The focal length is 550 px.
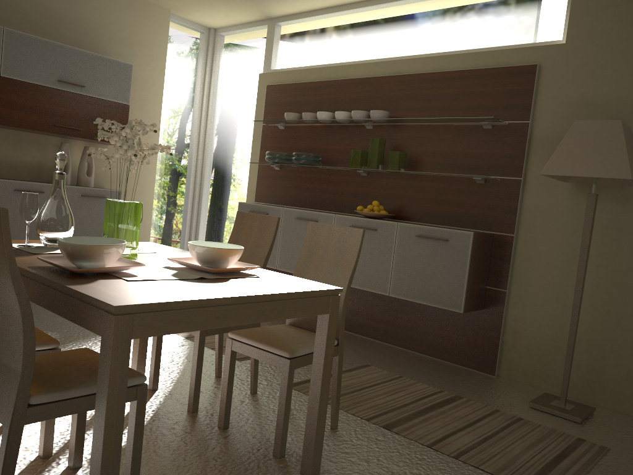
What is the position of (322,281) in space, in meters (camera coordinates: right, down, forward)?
(0.03, 0.22, 2.76)

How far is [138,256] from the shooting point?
8.13 ft

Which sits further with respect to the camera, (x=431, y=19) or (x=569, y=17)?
(x=431, y=19)

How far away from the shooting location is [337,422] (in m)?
2.76

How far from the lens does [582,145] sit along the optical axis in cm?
322

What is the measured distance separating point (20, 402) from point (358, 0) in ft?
14.8

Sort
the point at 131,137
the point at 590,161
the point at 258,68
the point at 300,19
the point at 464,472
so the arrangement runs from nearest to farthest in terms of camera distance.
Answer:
the point at 131,137
the point at 464,472
the point at 590,161
the point at 300,19
the point at 258,68

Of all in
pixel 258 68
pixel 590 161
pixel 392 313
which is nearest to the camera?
pixel 590 161

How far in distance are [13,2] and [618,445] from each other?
18.4 feet

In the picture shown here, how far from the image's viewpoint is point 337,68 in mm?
5090

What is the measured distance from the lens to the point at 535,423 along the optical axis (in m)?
3.14

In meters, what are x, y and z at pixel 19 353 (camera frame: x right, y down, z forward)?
(-0.85, 0.33, 1.57)

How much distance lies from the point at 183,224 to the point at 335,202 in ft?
7.64

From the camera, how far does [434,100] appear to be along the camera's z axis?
437 centimetres

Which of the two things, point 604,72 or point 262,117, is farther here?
point 262,117

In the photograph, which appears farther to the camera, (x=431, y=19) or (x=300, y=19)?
(x=300, y=19)

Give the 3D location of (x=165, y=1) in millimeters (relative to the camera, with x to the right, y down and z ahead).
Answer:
(-1560, -2434, 5659)

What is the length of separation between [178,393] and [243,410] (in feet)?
1.32

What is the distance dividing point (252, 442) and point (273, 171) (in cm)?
344

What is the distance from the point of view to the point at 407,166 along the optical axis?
4.53 m

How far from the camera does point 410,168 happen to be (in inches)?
178

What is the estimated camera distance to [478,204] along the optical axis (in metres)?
4.11

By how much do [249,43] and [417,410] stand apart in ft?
14.8
